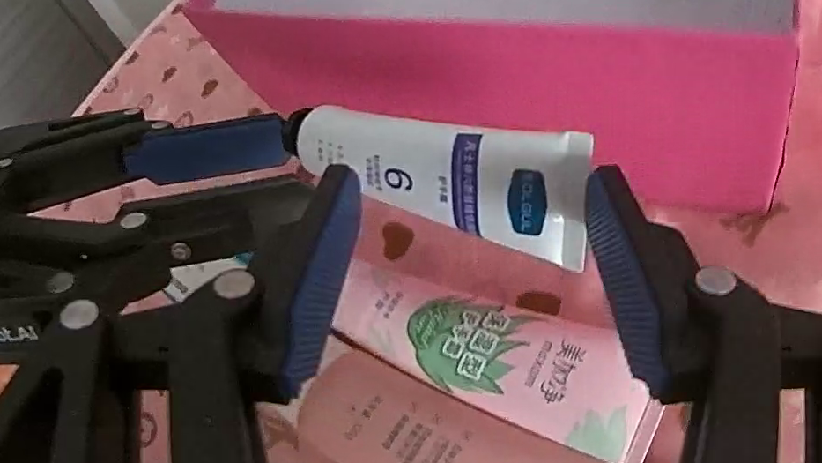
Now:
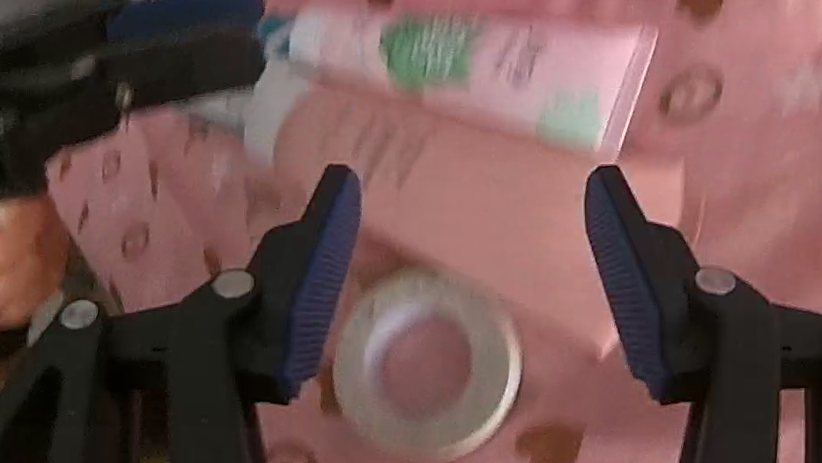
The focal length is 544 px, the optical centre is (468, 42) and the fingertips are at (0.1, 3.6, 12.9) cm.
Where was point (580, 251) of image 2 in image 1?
out of view
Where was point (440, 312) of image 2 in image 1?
out of view
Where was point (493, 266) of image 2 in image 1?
out of view
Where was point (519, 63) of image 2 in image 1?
[551, 376]
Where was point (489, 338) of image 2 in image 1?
out of view
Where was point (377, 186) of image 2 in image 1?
out of view
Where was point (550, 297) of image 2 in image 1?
out of view
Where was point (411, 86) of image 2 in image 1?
[442, 382]
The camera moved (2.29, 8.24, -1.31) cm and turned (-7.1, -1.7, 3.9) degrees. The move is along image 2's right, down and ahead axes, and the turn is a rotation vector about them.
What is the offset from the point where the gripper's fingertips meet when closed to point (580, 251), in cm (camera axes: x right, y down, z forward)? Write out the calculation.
Same point in image 1: out of view, so can't triangulate
Estimated depth ≈ 13.7 cm
Right of the camera ≈ 3.0 cm
Down from the camera ≈ 5.7 cm
Offset = (right, down, depth) − fingertips = (3.0, 5.7, 13.7) − (0.1, 3.6, 12.9) = (2.9, 2.1, 0.8) cm
Is that point where the fingertips would close? no
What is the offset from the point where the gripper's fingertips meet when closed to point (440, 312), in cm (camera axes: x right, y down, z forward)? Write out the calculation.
Same point in image 1: out of view, so can't triangulate
Estimated depth ≈ 15.1 cm
Right of the camera ≈ -0.8 cm
Down from the camera ≈ 8.3 cm
Offset = (right, down, depth) − fingertips = (-0.8, 8.3, 15.1) − (0.1, 3.6, 12.9) = (-0.9, 4.7, 2.2) cm
Is that point where the fingertips would close? no
